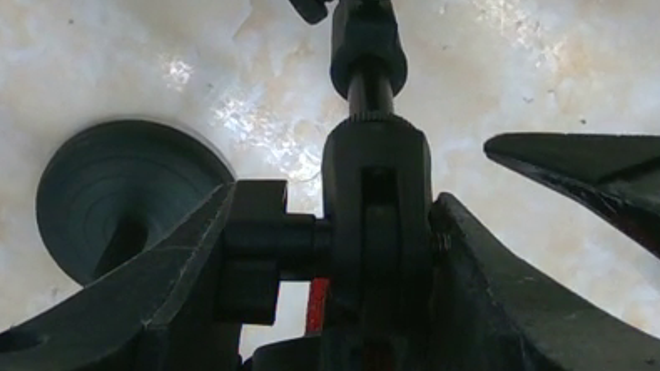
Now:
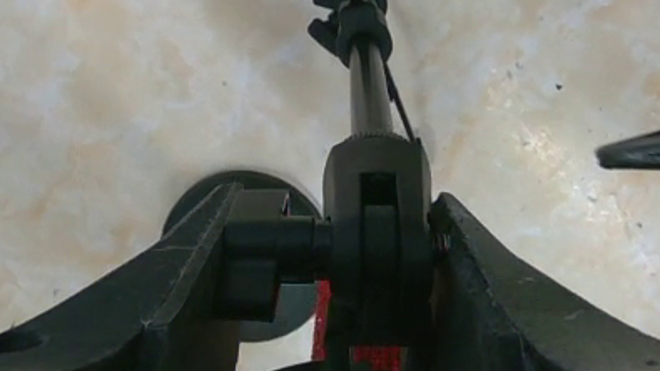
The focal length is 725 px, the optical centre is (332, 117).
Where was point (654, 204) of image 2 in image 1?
[598, 97]
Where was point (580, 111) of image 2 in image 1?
[507, 1]
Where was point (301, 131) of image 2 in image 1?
[176, 64]
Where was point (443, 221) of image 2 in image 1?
on the gripper
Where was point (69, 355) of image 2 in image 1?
on the gripper
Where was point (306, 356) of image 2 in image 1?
hidden
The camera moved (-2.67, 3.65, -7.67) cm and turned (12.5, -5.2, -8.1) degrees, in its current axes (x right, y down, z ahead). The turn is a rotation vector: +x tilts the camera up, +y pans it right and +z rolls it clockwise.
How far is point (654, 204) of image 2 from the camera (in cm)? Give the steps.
In image 1: (598, 97)
Lens distortion: small
Without the rotation = (598, 97) rotated by (-12.5, 5.2, 8.1) degrees = (672, 304)
Disparity in y = 304 − 204 = 100 px
Pixels from centre = 304 − 117 = 187 px
Depth = (focal length × move down − pixels from centre × move ahead) ÷ disparity = (725 × 3.65 − 187 × (-7.67)) ÷ 100 = (2646.25 − (-1434.29)) ÷ 100 = 4080.54 ÷ 100 = 40.8 cm
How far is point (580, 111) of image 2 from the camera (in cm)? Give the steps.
In image 1: (507, 1)
Lens distortion: small
Without the rotation = (507, 1) rotated by (-12.5, 5.2, 8.1) degrees = (581, 190)
Disparity in y = 190 − 111 = 79 px
Pixels from centre = 190 − 117 = 73 px
Depth = (focal length × move down − pixels from centre × move ahead) ÷ disparity = (725 × 3.65 − 73 × (-7.67)) ÷ 79 = (2646.25 − (-559.91)) ÷ 79 = 3206.16 ÷ 79 = 40.6 cm
